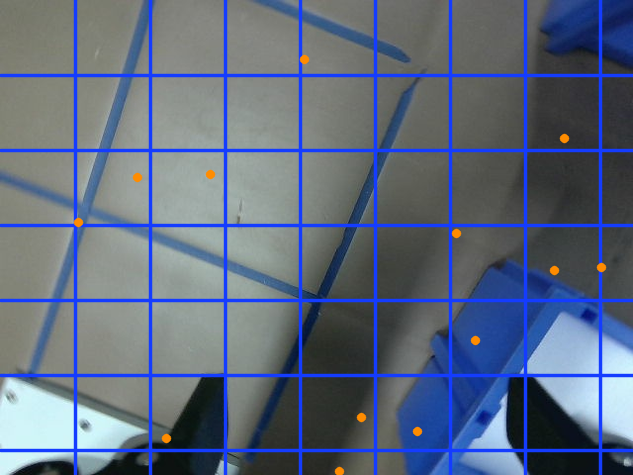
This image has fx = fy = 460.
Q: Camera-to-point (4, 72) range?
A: 16.3 inches
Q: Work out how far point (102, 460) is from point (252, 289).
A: 9.3 inches
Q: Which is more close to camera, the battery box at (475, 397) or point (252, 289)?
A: The battery box at (475, 397)
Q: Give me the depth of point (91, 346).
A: 18.1 inches
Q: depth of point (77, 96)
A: 16.4 inches
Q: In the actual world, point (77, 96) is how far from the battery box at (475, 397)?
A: 16.6 inches
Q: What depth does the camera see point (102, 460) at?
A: 18.3 inches
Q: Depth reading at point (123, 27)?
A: 16.0 inches
